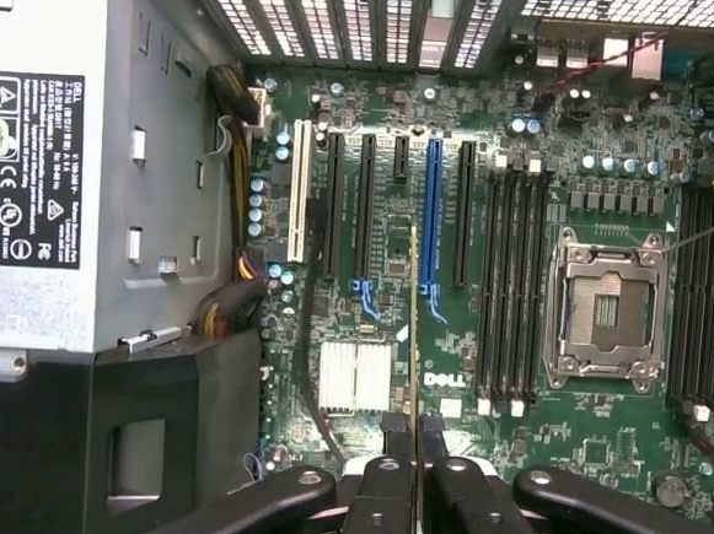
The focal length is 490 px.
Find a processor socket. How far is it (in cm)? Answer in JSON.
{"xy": [607, 290], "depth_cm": 30.8}
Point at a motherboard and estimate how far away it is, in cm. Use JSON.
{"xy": [522, 206], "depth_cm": 30.6}
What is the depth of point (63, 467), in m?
0.162
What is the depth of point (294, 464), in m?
0.313
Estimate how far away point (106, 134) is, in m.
0.165
